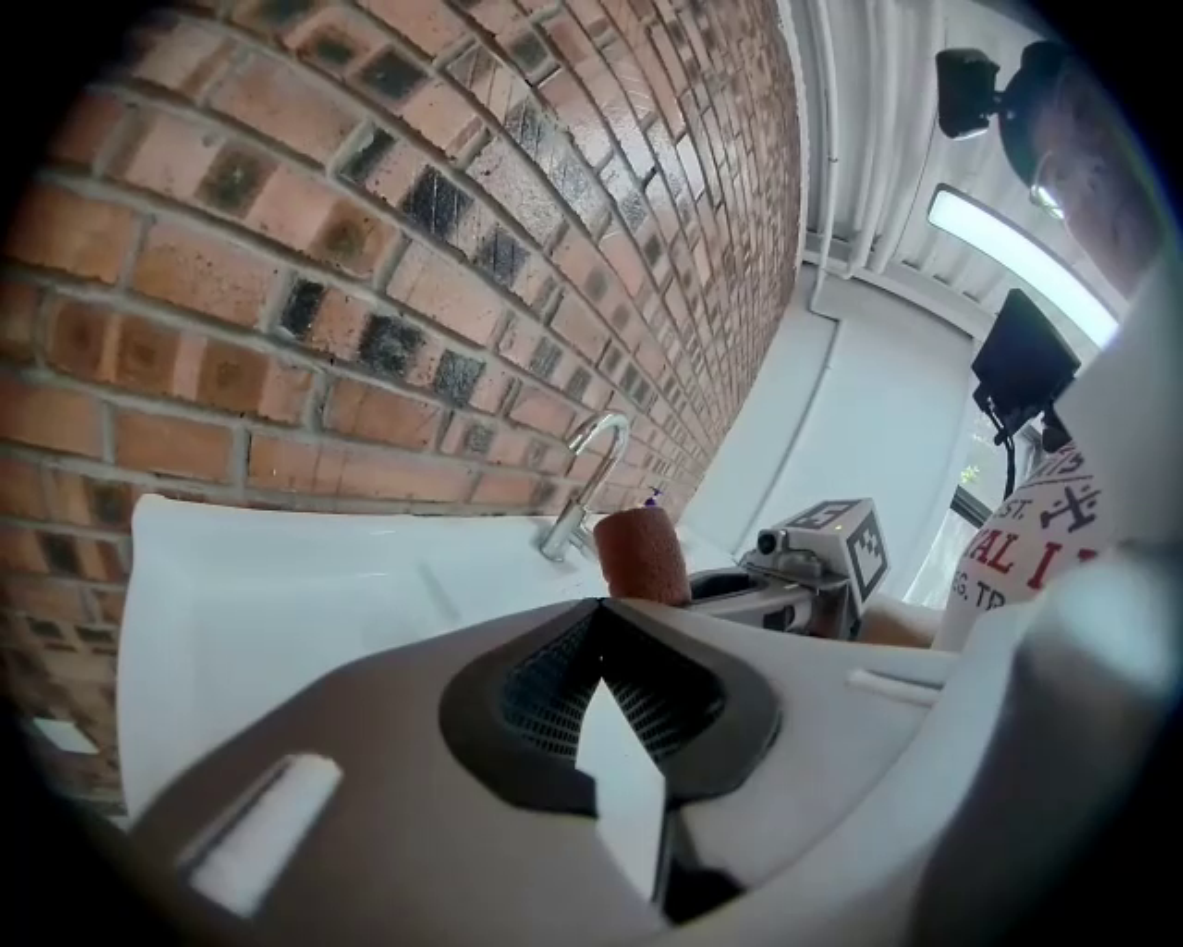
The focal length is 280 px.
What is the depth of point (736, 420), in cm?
155.5
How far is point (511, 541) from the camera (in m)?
0.418
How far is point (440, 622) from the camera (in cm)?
24.6
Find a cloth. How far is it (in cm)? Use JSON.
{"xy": [642, 553], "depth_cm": 16.3}
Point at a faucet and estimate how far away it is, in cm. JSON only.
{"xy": [570, 526], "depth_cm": 45.1}
